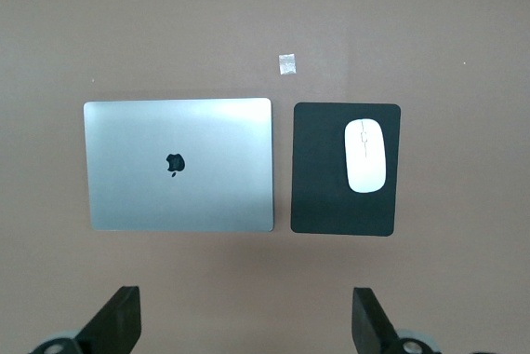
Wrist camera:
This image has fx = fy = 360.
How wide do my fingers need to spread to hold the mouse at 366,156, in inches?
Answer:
Approximately 2.3in.
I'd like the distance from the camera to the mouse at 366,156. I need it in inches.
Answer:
Approximately 21.2in.
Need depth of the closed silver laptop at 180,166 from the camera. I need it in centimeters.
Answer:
Approximately 57.5cm.
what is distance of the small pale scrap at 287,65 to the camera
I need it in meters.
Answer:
Approximately 0.553m.
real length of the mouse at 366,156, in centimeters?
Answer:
Approximately 11.2cm.
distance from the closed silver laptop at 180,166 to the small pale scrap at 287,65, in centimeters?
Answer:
Approximately 23.0cm.
